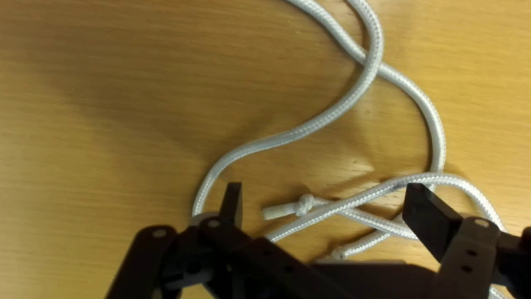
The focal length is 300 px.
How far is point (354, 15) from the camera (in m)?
0.149
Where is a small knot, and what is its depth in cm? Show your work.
Position in the image: (305, 204)
Edge pixels: (299, 216), (310, 194)
Span in pixels = √((310 - 299)² + (216 - 194)²) = 25 px
True span ≈ 1.5 cm
Distance from the camera = focal length · true span / span in pixels = 300 · 1.5 / 25 = 18.0 cm
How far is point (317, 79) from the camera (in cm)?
15.9
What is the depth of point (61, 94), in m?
0.168
